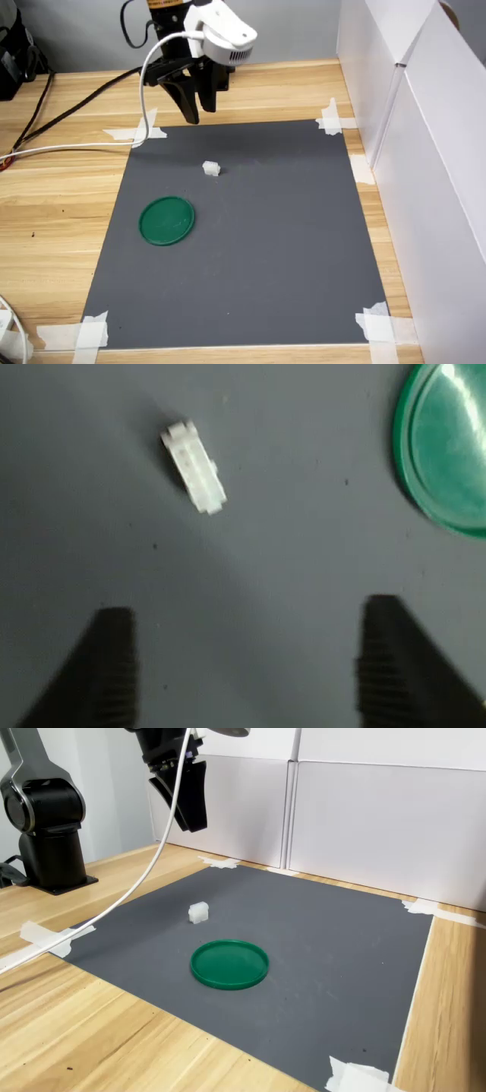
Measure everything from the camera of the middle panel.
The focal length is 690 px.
[INFO] the white terminal at pixel <193, 466> grip opening: 1.1 cm.
[INFO] the white terminal at pixel <193, 466> long side: 3.3 cm.
